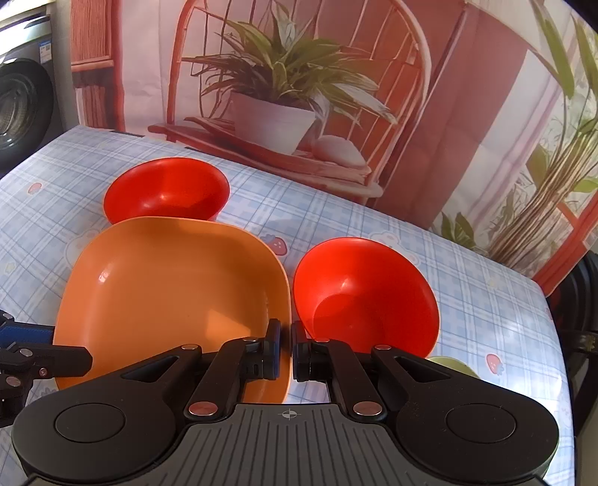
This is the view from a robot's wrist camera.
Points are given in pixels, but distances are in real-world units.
The distance separating pixel (105, 245) and pixel (317, 51) is roughly thirty-six centimetres.
Pixel (288, 55) and pixel (387, 178) sit about twenty-six centimetres from each other.
The image puts pixel (387, 178) at a depth of forty-four centimetres.
The camera is separated from pixel (288, 55) by thirty-three centimetres.
Looking at pixel (320, 56) and pixel (105, 245), the camera sits closer to pixel (105, 245).
In this image, the depth of pixel (423, 45) is roughly twenty-six centimetres.
The range from the camera to pixel (246, 55) is thirty-four centimetres.
